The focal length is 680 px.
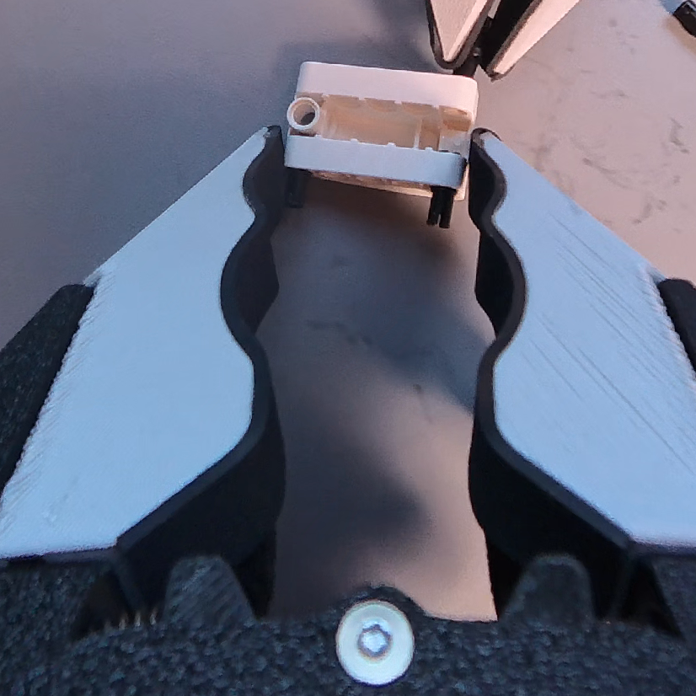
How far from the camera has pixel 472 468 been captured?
0.085 metres

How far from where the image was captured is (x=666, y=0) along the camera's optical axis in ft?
0.490

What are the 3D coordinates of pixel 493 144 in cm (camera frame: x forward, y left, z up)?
(12.2, -2.8, 3.9)

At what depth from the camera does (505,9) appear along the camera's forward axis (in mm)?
126

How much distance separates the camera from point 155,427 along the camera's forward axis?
7.8 cm

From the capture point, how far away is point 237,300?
0.096 metres

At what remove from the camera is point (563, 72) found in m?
0.150

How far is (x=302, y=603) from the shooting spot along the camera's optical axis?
0.155m

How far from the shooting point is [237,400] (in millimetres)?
80

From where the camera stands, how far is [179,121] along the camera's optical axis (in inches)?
5.85
